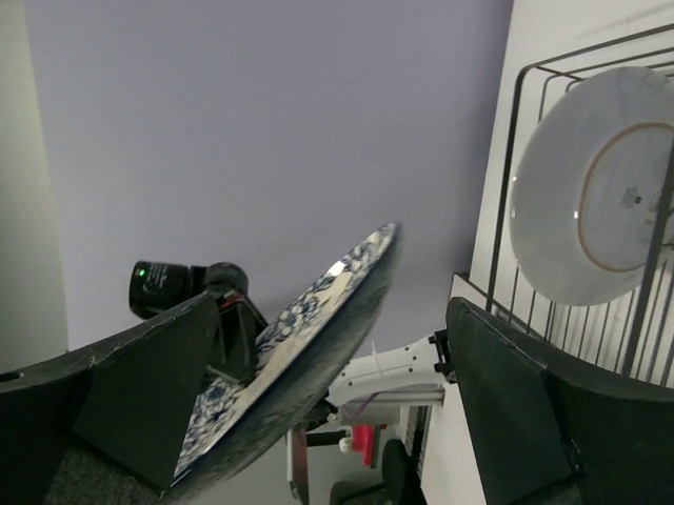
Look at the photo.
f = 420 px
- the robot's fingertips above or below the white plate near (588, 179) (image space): Below.
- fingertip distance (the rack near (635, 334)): 32.8 centimeters.
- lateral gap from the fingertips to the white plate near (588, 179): Right: 19.7 centimeters.
